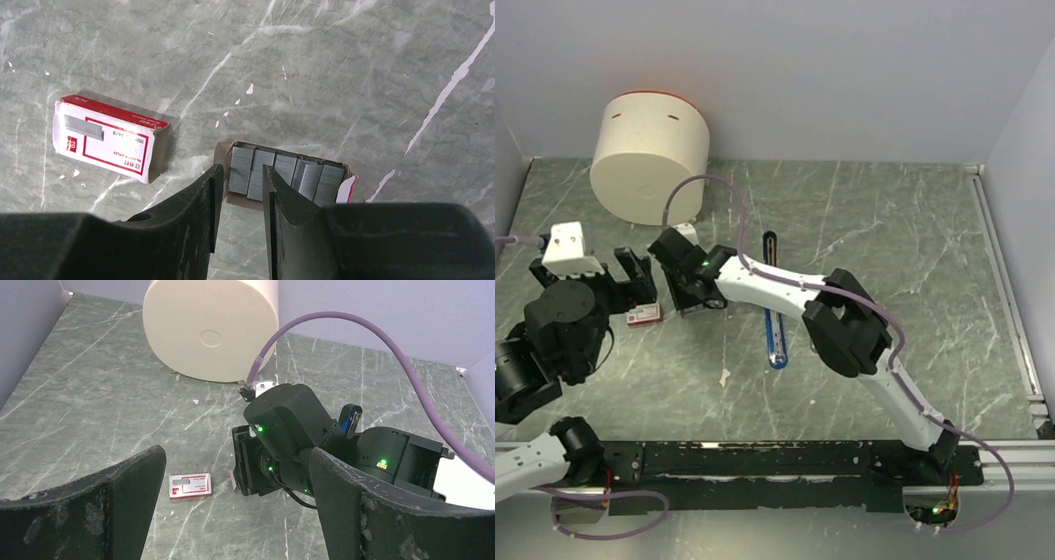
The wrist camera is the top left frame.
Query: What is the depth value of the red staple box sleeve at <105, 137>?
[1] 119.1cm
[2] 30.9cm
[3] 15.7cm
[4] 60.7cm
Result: 3
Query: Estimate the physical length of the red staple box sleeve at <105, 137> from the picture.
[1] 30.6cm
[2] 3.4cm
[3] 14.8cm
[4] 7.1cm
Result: 4
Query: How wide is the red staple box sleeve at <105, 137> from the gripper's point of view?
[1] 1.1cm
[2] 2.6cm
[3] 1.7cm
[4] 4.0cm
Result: 4
